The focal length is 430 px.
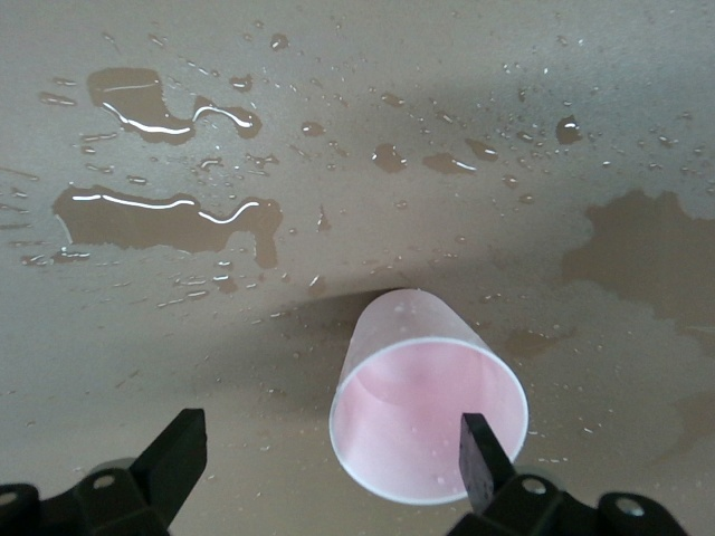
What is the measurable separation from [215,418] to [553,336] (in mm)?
208

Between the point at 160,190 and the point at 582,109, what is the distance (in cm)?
21.5

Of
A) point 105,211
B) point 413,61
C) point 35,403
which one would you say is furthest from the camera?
point 35,403

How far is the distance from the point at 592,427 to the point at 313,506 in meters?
0.187

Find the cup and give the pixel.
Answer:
(430, 415)

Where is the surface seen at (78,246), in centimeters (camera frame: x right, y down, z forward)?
(-15.1, -1.4, 23.0)

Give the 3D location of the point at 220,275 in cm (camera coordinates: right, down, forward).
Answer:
(-7.6, 0.1, 23.6)

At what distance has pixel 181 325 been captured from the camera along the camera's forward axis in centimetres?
24.5

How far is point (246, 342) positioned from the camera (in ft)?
0.815

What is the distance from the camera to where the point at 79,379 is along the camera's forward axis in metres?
0.255

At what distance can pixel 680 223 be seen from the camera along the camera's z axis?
0.753ft

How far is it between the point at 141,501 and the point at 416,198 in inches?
6.89

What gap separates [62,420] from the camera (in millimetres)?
264

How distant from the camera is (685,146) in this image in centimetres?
21.7

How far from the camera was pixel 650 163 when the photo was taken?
0.219 m

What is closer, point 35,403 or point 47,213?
point 47,213

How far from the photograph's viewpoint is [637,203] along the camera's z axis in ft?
0.741

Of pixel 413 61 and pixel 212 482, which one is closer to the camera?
pixel 413 61
